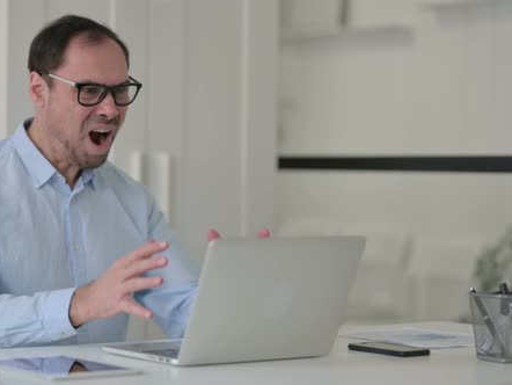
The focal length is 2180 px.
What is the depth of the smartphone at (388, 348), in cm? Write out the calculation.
Opposite edges: (348, 344), (429, 354)
Actual size across the view ≈ 15.6 cm
Apparent size = √((429 − 348)² + (354 − 344)²) = 82 px
Depth = focal length × actual size / apparent size = 2180 × 15.6 / 82 = 414.7 cm
